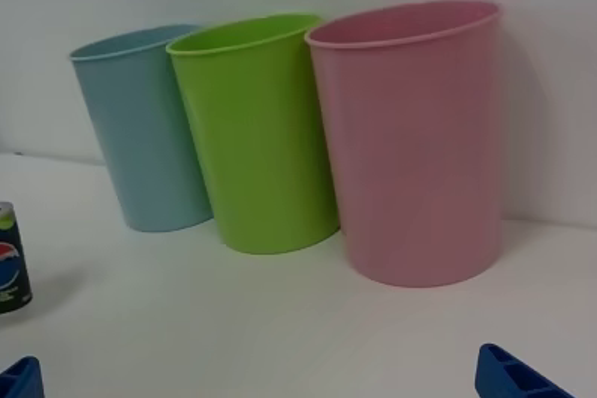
Width of the pink bin at (412, 121) greater than 78 mm? -> yes
So how long's the pink bin at (412, 121)? Roughly is fine. -> Around 250 mm, longest side.
How much is the distance from the light blue bin at (133, 100) to the green bin at (254, 110)? Roughly is fine. -> They're about 159 mm apart.
